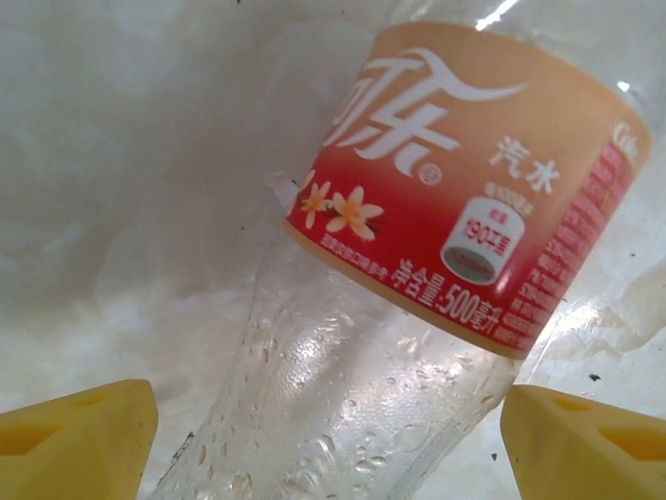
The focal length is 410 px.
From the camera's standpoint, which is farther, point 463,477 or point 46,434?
point 463,477

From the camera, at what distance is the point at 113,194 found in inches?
4.66

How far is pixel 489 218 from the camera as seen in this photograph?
71mm

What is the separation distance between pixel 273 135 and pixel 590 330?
0.126 meters

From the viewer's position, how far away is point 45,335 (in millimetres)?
125

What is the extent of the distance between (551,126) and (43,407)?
104mm

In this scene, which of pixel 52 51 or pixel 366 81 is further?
pixel 52 51

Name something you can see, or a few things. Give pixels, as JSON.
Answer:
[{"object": "clear plastic bottle", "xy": [417, 271]}]

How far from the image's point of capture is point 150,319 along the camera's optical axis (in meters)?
0.127

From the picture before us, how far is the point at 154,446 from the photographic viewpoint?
0.135m

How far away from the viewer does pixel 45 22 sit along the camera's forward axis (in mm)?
108

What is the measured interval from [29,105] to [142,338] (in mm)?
73

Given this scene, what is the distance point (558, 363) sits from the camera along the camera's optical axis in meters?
0.143

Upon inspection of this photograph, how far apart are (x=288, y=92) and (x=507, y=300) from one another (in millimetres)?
82

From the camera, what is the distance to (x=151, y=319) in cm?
12.7

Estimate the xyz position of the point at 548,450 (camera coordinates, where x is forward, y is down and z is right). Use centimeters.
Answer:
(7.6, 3.7, 4.2)

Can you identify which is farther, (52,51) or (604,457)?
(52,51)

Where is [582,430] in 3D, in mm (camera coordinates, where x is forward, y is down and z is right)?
(68, 30, 43)
